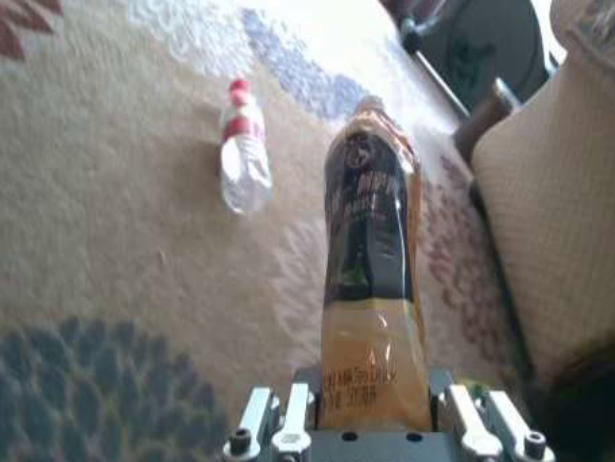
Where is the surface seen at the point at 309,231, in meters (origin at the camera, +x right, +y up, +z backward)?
(0.004, -0.001, -0.686)

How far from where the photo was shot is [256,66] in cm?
87.4

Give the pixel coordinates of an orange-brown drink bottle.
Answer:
(371, 272)

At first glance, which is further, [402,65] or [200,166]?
[402,65]

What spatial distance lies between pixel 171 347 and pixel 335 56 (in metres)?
0.98

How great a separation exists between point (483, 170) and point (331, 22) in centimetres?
61.9

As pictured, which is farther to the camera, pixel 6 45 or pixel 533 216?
pixel 533 216

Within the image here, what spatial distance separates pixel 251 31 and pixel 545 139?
0.86 meters

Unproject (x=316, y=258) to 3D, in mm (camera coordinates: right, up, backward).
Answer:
(14, -31, -658)

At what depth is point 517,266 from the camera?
3.446ft

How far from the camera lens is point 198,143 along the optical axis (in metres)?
0.62

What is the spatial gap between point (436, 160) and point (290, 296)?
97.4 centimetres

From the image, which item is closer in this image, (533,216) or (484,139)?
(533,216)

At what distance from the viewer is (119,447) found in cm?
35.0

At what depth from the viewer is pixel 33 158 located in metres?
0.44

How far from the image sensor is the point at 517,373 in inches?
36.85

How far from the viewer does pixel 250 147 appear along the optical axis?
1.926ft

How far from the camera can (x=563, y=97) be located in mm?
1253
